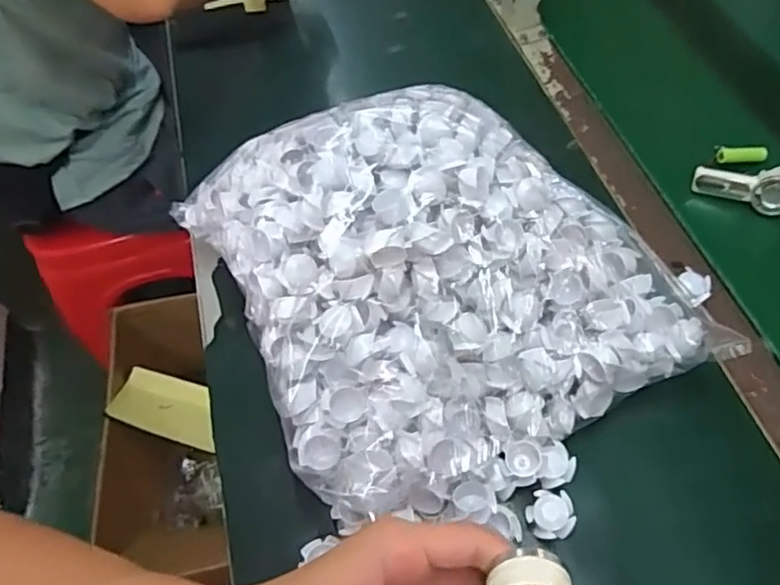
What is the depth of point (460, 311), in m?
0.41
